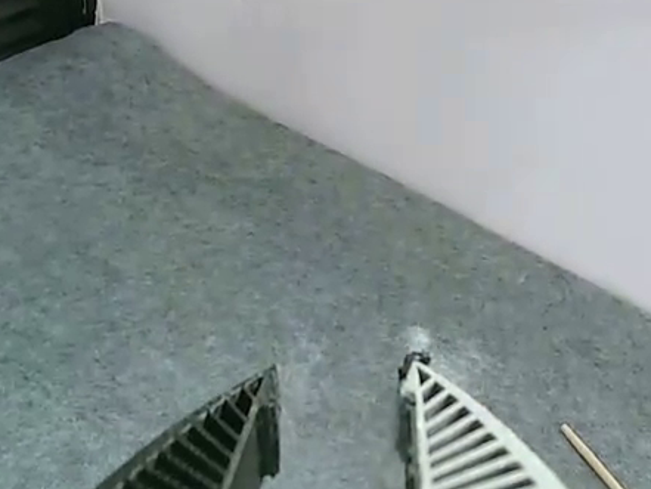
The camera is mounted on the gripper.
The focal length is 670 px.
sensor-to-point (443, 469) distance: 98 mm
the white wall near (492, 79) depth value: 549 mm
point (213, 129) depth value: 588 mm
point (641, 297) vs point (105, 466) closest: point (105, 466)
farther target (point (508, 253), point (47, 393)): point (508, 253)
point (177, 90) observed depth: 610 mm
distance point (213, 129) to the white wall near (492, 79): 235 mm
